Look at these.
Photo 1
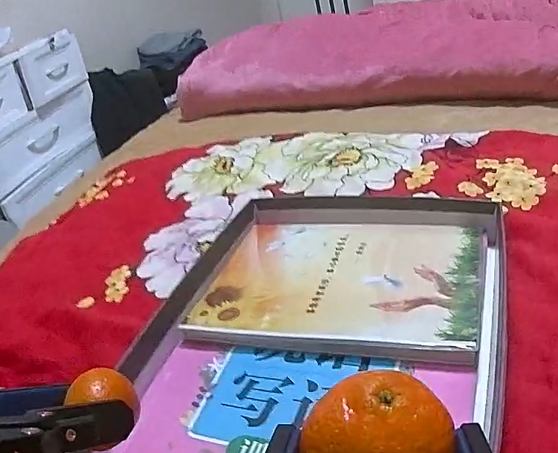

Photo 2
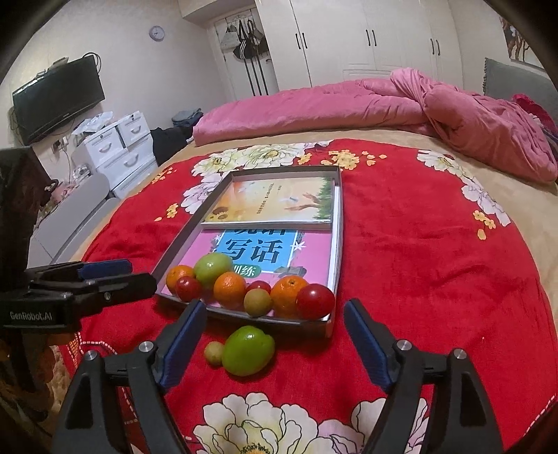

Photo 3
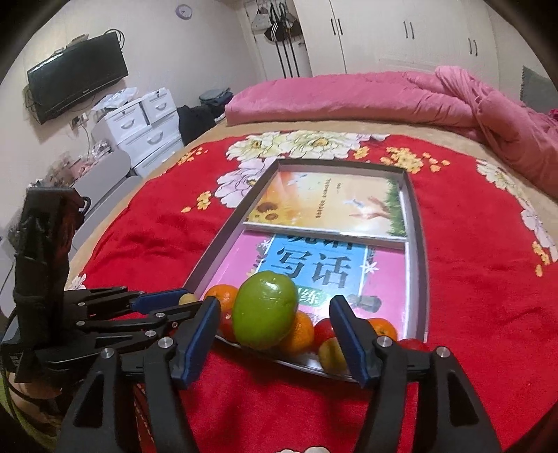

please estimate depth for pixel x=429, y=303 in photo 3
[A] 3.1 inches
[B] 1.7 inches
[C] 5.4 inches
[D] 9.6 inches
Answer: C
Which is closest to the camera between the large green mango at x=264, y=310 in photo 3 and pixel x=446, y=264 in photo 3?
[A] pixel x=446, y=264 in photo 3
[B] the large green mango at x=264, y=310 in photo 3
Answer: B
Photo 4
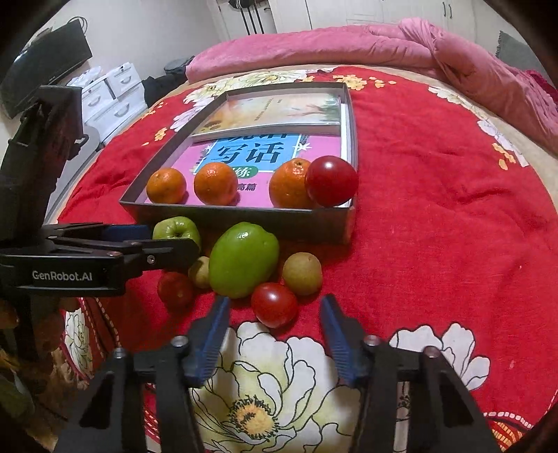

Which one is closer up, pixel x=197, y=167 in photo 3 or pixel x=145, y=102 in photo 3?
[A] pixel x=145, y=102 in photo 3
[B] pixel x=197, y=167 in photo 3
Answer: B
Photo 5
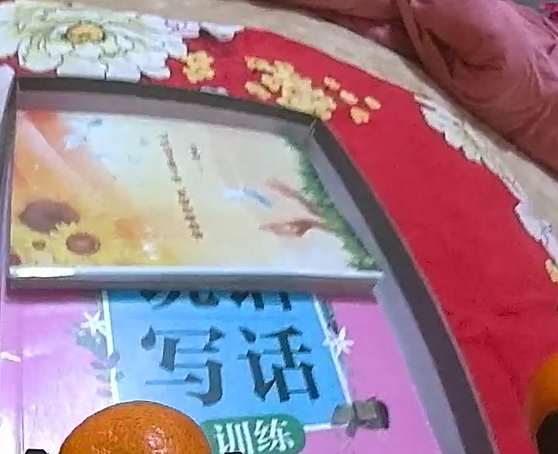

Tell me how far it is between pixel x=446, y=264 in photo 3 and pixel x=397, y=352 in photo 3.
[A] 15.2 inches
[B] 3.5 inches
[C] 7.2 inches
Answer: C
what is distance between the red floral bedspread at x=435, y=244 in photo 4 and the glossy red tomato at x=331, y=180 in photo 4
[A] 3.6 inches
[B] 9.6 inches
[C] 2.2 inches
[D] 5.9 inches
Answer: A
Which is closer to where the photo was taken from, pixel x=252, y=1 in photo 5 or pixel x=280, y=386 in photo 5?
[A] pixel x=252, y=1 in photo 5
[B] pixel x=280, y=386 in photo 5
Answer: B
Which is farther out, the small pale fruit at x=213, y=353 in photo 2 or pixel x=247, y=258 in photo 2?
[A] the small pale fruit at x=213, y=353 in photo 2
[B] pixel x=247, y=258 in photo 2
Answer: B
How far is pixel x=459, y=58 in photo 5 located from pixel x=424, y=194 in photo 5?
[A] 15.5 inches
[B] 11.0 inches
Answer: A
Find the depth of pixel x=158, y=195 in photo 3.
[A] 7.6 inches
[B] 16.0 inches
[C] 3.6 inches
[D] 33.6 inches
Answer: B
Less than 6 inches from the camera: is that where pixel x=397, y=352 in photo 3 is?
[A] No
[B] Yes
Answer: B
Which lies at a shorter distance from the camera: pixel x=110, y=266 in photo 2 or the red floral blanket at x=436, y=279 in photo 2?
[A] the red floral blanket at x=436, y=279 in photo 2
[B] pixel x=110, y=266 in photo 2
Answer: B
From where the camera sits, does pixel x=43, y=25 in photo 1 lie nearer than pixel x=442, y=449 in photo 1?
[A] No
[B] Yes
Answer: A
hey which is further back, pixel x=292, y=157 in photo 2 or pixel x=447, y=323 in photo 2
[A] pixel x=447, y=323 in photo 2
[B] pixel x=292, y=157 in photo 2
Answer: B
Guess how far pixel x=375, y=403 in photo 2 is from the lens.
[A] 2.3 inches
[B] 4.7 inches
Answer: B
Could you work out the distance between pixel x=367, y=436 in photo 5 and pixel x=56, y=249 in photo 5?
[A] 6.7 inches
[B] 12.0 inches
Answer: A
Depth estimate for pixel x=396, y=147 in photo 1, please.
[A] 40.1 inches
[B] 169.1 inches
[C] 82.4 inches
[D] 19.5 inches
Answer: D
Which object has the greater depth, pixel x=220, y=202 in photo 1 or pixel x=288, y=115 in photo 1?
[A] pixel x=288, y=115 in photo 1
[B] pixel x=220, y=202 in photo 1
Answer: A
